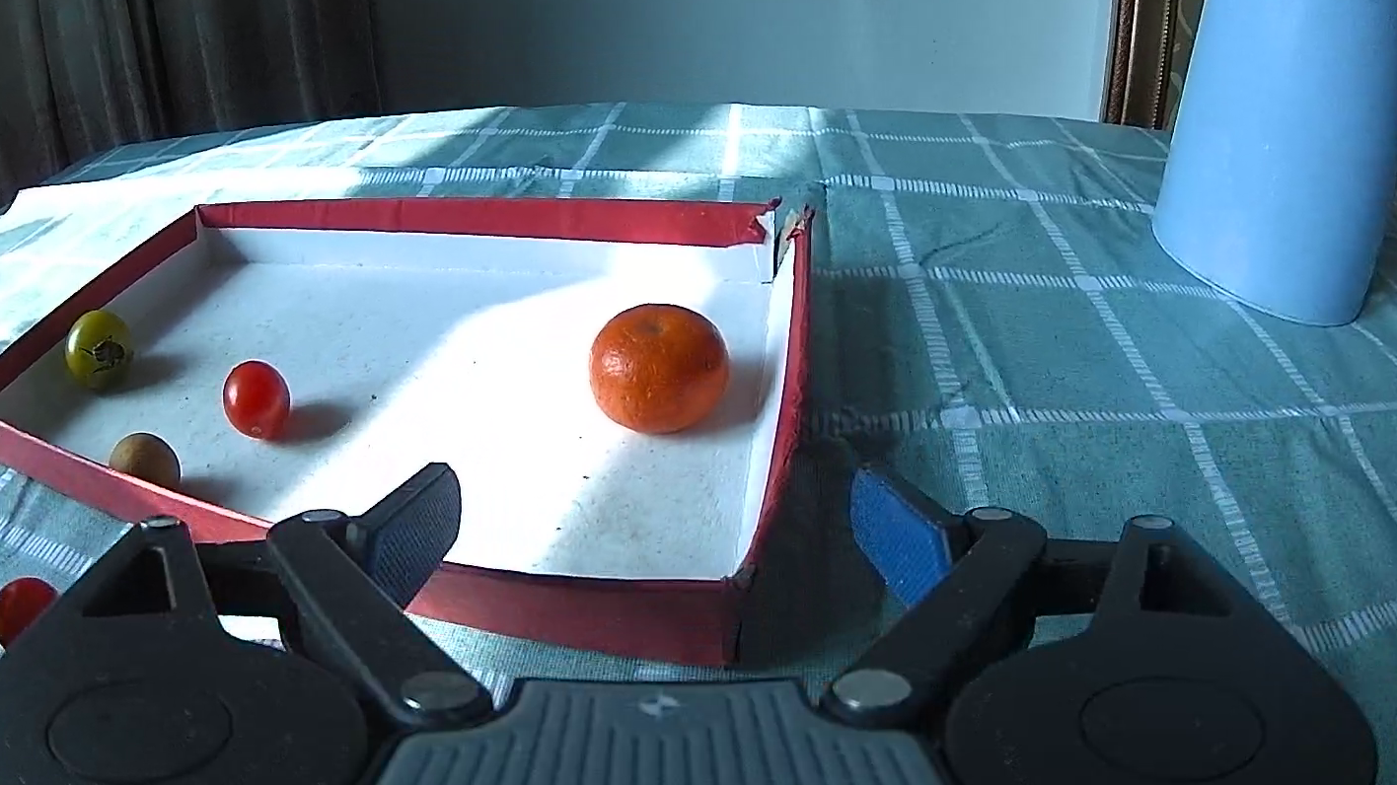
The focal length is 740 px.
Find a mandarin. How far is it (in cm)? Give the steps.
Pixel: (659, 368)
Opposite edges: (588, 369), (730, 369)
Span in the image = 730 - 588 = 142 px
Physical span ≈ 4.4 cm
Distance from the camera = focal length × physical span / span in the image = 740 × 4.4 / 142 = 22.9 cm
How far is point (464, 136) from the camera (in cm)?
52.9
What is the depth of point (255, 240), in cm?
35.2
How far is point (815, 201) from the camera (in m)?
0.391
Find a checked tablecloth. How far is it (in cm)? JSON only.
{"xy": [1060, 351], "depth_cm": 26.2}
